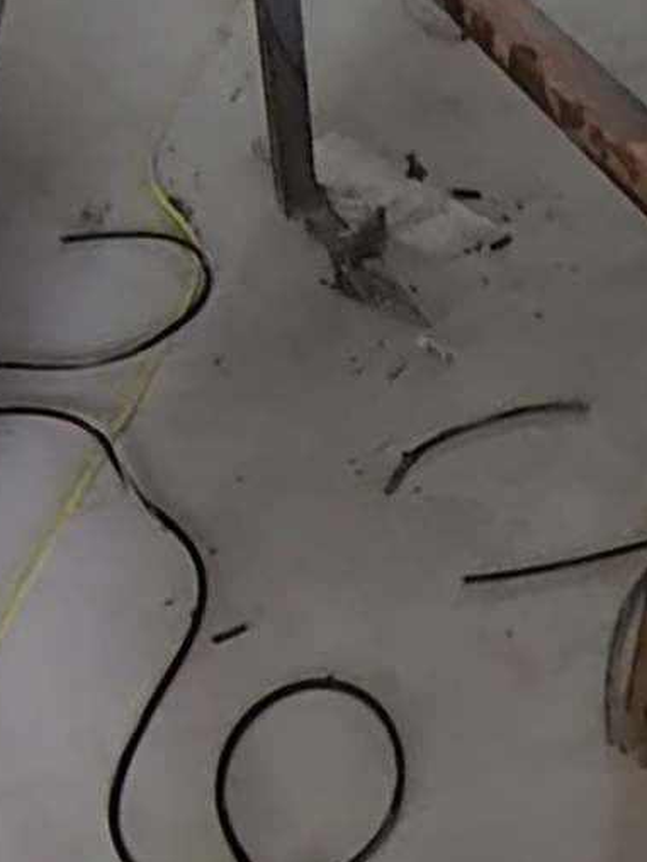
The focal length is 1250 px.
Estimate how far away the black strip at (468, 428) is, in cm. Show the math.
Endpoints: (383, 490), (589, 403)
Actual span ~ 25.7 cm
Apparent span = sqrt((589 - 383)**2 + (490 - 403)**2) = 224 px
Depth = focal length * actual span / apparent span = 1250 * 25.7 / 224 = 143.4 cm
